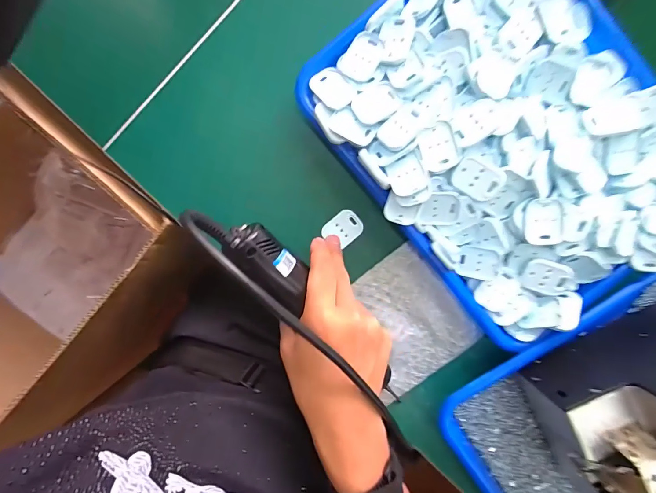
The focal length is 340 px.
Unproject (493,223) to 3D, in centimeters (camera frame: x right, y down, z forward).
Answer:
(14.9, -2.0, 30.7)

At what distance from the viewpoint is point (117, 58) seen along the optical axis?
418mm

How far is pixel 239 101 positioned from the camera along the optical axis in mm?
355

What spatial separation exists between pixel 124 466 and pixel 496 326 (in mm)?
309

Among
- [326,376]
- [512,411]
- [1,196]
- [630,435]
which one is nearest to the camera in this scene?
[326,376]

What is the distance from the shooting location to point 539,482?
35.8cm

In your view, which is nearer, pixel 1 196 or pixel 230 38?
pixel 230 38

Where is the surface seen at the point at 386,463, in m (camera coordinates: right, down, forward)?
(0.045, 0.169, 0.265)

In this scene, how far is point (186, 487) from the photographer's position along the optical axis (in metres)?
0.201

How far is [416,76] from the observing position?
0.284 meters

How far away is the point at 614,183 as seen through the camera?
30.0 cm

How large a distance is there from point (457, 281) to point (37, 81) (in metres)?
0.468

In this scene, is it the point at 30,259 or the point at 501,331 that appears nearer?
the point at 501,331

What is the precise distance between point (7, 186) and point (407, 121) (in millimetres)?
626

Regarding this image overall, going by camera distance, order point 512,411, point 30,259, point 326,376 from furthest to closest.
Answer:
point 30,259 > point 512,411 > point 326,376

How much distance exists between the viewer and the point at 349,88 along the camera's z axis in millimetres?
294

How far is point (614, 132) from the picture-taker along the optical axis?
288 millimetres

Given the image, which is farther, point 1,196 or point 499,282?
point 1,196

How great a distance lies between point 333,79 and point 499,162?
0.160 m

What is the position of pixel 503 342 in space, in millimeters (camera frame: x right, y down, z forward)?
(166, 91, 324)

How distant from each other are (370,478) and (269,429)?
3.58 inches

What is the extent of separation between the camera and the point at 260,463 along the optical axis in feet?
0.892

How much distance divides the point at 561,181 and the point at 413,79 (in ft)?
0.510
